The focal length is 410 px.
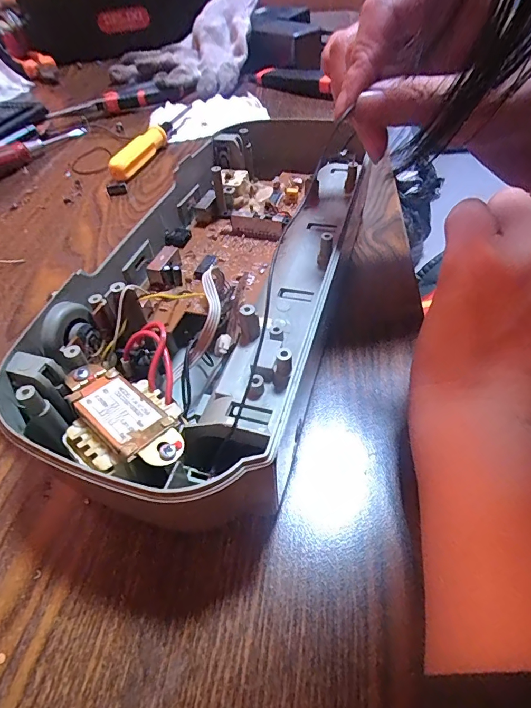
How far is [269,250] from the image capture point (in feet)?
0.841

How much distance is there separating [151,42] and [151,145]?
0.306 meters

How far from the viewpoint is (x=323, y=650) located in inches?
5.40

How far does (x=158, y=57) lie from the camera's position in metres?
0.533

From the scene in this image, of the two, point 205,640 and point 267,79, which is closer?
point 205,640

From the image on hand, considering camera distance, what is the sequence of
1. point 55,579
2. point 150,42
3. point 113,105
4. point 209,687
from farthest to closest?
point 150,42
point 113,105
point 55,579
point 209,687

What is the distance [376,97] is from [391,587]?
0.627 ft

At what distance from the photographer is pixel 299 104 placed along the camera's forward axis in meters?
0.480

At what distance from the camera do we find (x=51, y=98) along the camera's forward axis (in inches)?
21.39

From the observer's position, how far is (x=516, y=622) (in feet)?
0.334

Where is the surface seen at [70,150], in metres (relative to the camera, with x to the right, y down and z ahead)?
(-0.204, -0.213, 0.432)

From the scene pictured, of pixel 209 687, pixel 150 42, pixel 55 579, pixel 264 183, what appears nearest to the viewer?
pixel 209 687

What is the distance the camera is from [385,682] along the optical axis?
12.9cm

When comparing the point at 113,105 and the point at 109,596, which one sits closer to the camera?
the point at 109,596

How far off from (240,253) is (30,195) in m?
0.242

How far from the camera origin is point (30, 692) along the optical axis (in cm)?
13.4

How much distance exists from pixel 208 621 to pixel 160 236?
0.212 metres

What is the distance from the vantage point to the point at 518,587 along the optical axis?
10.7 centimetres

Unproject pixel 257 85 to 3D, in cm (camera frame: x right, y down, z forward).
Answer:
(-1.0, -33.4, 51.3)

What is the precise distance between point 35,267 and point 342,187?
0.727 feet

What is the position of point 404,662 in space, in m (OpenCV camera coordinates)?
(0.044, 0.099, 0.132)

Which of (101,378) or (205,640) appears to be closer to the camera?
(205,640)

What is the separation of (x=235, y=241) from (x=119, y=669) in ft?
0.724
